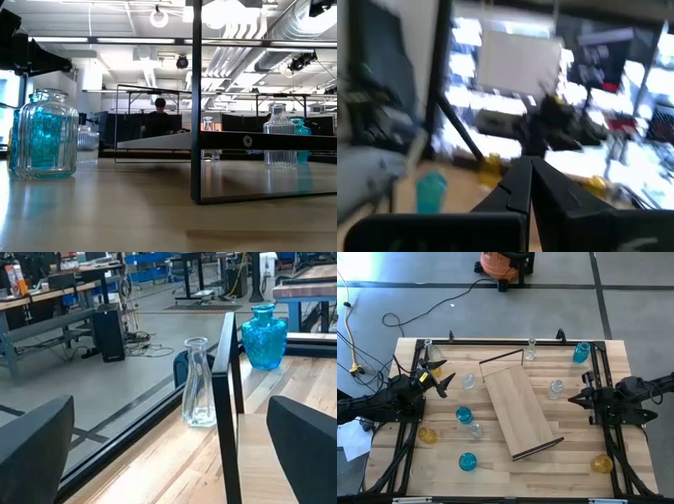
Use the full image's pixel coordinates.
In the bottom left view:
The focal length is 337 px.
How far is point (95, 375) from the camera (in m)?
3.45
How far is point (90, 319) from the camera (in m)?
3.99
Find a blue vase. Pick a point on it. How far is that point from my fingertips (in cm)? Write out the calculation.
Where the fingertips would meet: pixel (176, 411), depth ≈ 11.0 cm
Blue vase: pixel (263, 336), depth ≈ 65.7 cm
Forward = object depth - fingertip depth = 65.7 - 11.0 = 54.7 cm
Right of the fingertips ≈ 22.2 cm
Down from the fingertips ≈ -5.0 cm
Straight-line distance = sqrt(forward^2 + right^2 + down^2) = sqrt(54.7^2 + 22.2^2 + (-5.0)^2) = 59.2 cm
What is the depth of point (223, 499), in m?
0.36
